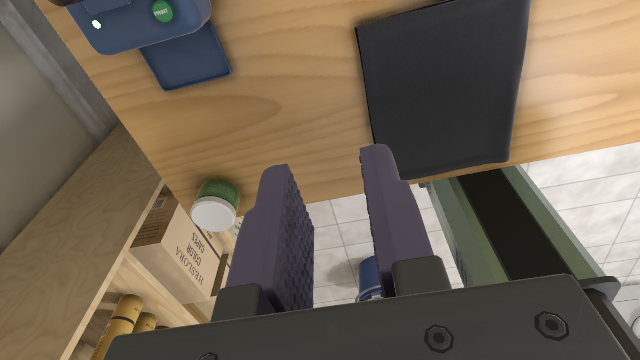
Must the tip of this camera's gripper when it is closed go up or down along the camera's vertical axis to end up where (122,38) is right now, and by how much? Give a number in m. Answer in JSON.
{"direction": "up", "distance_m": 0.147}

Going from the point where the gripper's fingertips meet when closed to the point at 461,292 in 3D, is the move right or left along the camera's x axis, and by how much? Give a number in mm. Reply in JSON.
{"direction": "right", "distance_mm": 21}

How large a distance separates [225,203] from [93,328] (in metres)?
0.723

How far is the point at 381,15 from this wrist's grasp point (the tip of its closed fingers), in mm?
334

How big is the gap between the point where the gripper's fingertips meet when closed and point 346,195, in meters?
0.446

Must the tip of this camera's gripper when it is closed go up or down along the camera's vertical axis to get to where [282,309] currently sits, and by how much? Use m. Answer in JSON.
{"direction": "down", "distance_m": 0.029}

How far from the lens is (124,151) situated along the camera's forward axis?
3.519 feet

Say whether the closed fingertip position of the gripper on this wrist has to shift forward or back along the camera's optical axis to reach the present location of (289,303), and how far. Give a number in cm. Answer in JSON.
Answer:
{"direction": "back", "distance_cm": 4.1}

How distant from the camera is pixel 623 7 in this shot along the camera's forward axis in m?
0.388

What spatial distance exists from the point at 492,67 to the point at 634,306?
108.03 inches

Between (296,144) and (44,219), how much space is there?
0.796 meters

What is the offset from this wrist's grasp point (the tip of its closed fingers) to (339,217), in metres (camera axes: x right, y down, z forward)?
(0.104, 0.206, 1.740)

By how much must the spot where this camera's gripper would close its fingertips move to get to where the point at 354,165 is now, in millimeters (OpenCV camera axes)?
(50, -28, 402)

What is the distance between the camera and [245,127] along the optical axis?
0.487 meters

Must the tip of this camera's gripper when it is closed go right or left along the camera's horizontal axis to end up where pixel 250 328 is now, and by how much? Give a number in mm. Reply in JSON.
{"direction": "left", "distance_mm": 20}

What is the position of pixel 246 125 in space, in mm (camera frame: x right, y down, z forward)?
(-107, -80, 485)

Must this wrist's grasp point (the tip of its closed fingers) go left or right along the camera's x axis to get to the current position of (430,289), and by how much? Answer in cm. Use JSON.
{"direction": "right", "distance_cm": 1.7}

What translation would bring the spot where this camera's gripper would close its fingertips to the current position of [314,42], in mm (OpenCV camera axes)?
(-12, -175, 280)

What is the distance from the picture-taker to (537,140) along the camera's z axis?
0.505 meters

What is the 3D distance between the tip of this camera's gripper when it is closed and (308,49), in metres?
0.332
